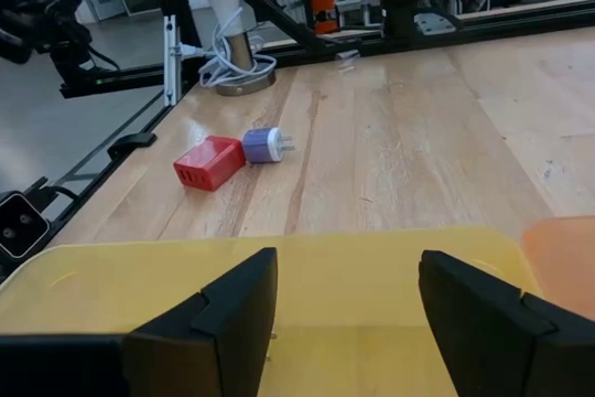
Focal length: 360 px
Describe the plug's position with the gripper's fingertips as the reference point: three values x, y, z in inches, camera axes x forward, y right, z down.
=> 9.4, -2.3, -2.9
